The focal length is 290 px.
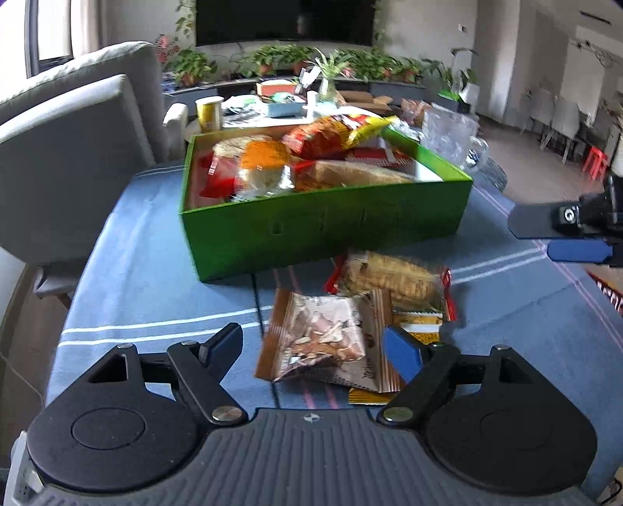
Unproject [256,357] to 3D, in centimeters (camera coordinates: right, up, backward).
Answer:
(-3.6, -6.5, -18.5)

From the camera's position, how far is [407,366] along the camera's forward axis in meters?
0.103

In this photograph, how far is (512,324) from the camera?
0.202 metres

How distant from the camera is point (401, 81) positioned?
7.667 feet

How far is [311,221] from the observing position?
233 mm

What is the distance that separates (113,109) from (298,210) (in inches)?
15.09

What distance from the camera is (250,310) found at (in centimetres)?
21.6

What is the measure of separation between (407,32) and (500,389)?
10.816 ft

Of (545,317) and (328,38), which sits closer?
(545,317)

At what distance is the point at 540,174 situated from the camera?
6.946 feet

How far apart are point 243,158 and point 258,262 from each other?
9.0 centimetres

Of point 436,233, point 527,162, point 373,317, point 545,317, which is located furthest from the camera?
point 527,162

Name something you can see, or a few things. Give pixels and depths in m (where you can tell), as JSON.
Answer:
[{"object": "nut packet", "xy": [319, 335]}, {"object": "table", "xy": [156, 248], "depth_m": 0.267}, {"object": "green box", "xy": [323, 229], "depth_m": 0.242}, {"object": "cracker packet", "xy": [393, 276], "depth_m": 0.218}]

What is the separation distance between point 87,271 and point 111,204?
387mm

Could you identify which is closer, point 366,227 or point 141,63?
point 366,227

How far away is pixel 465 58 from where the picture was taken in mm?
2421

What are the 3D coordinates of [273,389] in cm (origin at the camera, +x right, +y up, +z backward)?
(-2.3, -8.0, -16.8)

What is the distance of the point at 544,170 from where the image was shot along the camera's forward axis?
87.99 inches
